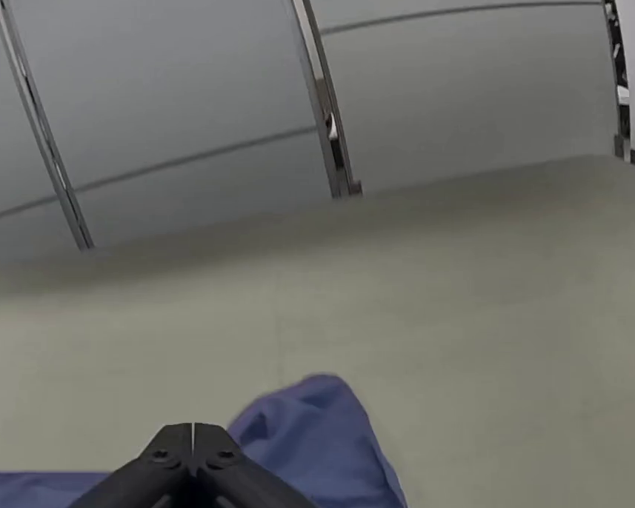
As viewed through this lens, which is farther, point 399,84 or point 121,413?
point 399,84

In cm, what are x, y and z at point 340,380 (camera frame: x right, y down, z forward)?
(3.1, 14.3, 47.6)

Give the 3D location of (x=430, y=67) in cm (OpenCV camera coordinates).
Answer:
(40.5, -60.5, 132.0)

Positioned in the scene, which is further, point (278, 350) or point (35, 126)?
point (35, 126)

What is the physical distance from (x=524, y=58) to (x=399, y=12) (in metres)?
0.488

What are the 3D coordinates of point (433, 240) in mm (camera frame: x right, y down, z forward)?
(214, -24, 765)

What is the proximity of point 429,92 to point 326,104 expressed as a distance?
1.164 ft

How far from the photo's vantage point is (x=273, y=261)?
79.9cm

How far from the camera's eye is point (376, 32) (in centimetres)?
126.0

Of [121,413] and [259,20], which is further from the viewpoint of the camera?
[259,20]

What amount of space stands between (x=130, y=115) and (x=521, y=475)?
4.730 ft

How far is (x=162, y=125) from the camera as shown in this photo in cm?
132.8

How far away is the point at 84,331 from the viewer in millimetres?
654

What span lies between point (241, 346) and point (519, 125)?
1.338 m

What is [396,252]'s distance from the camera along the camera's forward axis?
74.5cm

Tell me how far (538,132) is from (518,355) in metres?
1.265

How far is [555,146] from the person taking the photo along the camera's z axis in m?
1.460

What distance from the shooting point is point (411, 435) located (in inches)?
15.58

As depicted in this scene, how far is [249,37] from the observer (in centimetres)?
124.3

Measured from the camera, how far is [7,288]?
904 mm

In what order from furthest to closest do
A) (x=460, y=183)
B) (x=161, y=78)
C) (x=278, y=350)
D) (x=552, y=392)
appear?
(x=161, y=78) > (x=460, y=183) > (x=278, y=350) > (x=552, y=392)

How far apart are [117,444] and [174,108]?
1177mm

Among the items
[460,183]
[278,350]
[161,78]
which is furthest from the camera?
[161,78]
